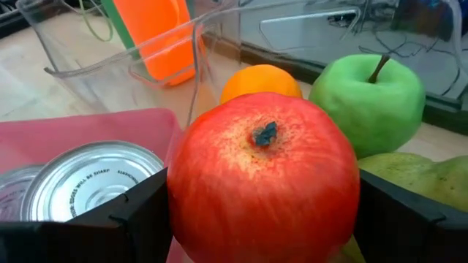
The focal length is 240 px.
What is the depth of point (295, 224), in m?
0.063
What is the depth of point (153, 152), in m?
0.191
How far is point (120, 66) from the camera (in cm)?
36.4
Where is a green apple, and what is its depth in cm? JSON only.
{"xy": [368, 92], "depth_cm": 15.0}
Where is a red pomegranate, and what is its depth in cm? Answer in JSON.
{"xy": [265, 175], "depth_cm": 6.7}
